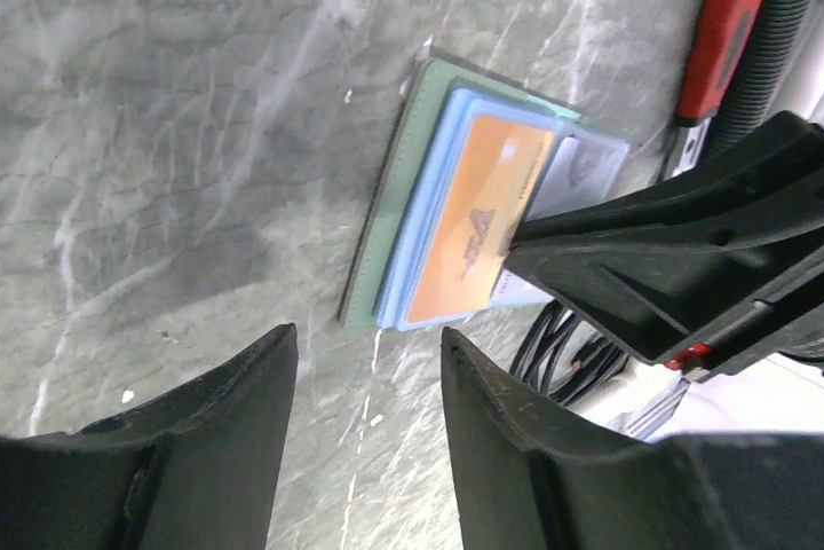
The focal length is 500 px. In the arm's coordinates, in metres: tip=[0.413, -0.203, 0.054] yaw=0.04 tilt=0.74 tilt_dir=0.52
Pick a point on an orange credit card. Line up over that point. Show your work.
Orange credit card: pixel (508, 146)
Where the gripper would land: (301, 280)
Error right in the picture ≈ 0.085 m
Error up in the picture ≈ 0.037 m
Picture right, in the arm's axes = (cos(yaw), sin(yaw)) = (cos(0.04), sin(0.04)) = (0.999, 0.040)
Picture up, in the arm's axes = (-sin(yaw), cos(yaw)) = (-0.040, 0.999)
Move = error right × picture right + error up × picture up = 0.085 × (0.999, 0.040) + 0.037 × (-0.040, 0.999) = (0.083, 0.040) m
Goal = tip + move = (0.413, -0.203) + (0.083, 0.040) = (0.496, -0.163) m
Distance to move = √(0.083² + 0.040²) = 0.092 m
Lined up before the move (within 0.02 m)? 0.092 ≥ 0.02, so no
